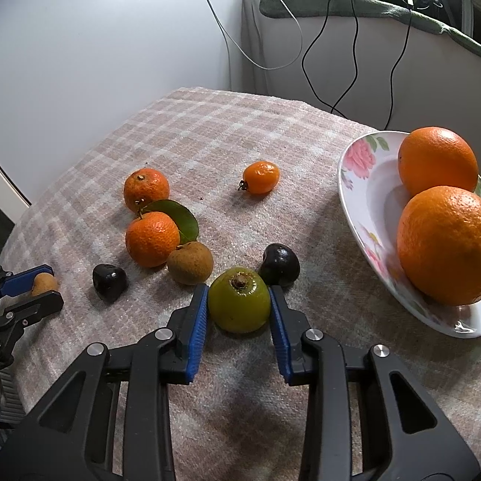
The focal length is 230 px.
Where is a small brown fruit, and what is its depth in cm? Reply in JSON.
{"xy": [189, 264], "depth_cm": 12.5}
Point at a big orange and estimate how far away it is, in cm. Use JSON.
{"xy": [422, 169], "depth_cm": 11.1}
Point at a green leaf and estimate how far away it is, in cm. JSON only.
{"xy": [188, 226], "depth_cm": 15.7}
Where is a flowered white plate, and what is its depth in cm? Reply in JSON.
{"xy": [373, 194], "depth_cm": 14.2}
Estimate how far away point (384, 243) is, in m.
0.119
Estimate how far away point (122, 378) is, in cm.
6.3
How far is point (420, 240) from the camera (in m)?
0.080
